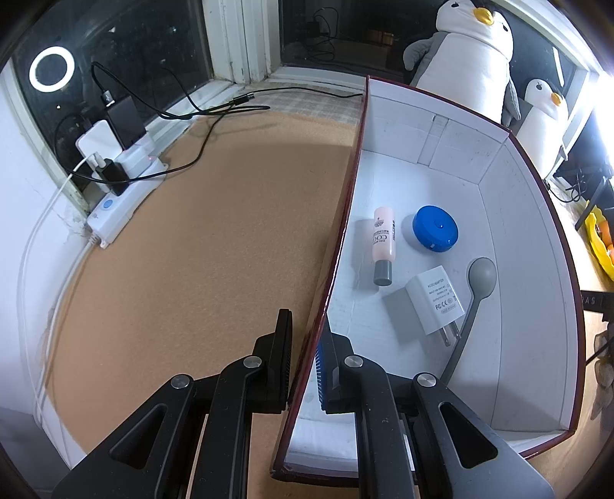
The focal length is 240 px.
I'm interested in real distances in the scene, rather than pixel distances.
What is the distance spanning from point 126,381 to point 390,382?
210 mm

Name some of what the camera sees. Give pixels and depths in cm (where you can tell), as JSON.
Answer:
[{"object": "red box", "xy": [347, 214]}, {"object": "grey spoon", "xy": [477, 295], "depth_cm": 17.4}, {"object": "white charger", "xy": [435, 299], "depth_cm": 15.6}, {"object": "pink tube", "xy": [383, 243], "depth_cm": 18.7}, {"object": "blue round lid", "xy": [434, 228], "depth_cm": 20.0}]

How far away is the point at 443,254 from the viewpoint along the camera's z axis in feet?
0.662

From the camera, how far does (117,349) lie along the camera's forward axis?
0.155 meters

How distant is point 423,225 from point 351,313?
0.355ft

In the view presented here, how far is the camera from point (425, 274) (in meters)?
0.168

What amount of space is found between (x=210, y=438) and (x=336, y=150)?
30.1cm

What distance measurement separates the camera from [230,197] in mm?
237

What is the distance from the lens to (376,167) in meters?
0.258

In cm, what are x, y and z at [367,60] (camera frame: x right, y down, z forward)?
(20.2, -60.1, 52.5)

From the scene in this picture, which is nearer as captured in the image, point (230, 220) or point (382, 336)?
point (382, 336)

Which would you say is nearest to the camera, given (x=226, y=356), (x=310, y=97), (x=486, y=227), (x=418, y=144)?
(x=226, y=356)

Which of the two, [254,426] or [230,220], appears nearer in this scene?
[254,426]

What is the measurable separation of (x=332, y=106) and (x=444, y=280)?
0.335 m

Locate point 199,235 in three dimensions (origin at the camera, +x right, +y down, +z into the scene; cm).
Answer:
(-10.0, -1.9, 21.3)

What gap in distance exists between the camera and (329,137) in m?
0.292

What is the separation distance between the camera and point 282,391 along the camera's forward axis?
0.231ft

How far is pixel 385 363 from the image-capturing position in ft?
0.515
